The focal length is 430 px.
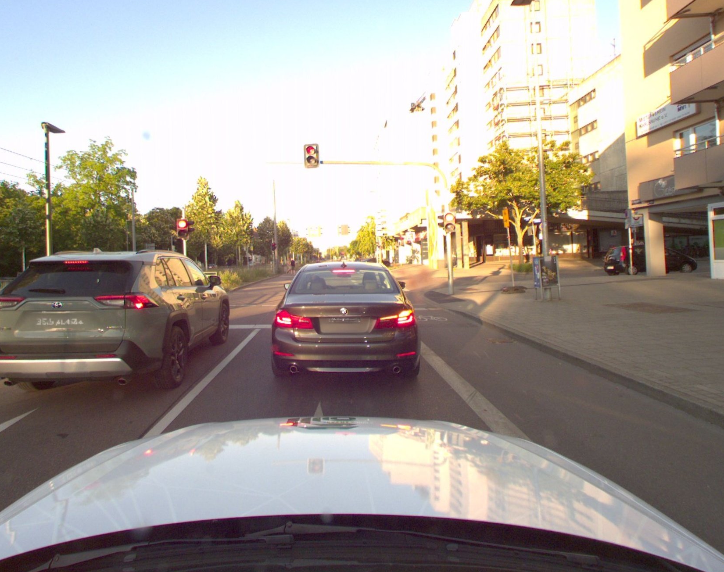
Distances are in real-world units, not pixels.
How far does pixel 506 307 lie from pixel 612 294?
12.2 feet

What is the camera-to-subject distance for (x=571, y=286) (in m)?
16.4

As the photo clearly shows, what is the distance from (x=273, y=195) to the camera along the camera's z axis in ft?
143

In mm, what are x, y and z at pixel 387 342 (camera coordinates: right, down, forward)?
(231, 575, 4605)

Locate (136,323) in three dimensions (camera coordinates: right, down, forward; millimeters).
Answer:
(-2313, 379, 4121)

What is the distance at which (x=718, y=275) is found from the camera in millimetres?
15921

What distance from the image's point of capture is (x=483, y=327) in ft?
31.5

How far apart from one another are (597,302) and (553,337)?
484 cm

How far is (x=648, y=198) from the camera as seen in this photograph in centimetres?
1811

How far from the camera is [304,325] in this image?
477cm

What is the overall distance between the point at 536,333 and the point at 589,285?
9.95 m

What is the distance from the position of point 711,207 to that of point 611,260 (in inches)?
294

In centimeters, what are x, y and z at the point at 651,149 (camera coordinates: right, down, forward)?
(1131, -539, 1797)

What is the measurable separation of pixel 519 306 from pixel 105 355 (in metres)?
10.1

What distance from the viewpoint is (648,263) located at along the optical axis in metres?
19.0

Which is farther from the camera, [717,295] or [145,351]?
[717,295]

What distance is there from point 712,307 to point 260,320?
9821 millimetres

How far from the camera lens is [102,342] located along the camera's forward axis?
4.11m

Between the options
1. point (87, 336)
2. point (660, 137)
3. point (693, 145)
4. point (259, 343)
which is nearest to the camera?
point (87, 336)

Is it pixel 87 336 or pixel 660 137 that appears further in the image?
pixel 660 137

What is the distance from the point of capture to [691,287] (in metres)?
13.5

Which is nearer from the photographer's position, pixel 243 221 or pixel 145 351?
pixel 145 351

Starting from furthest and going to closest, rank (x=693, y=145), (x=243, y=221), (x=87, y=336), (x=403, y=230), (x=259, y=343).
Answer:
(x=403, y=230)
(x=243, y=221)
(x=693, y=145)
(x=259, y=343)
(x=87, y=336)
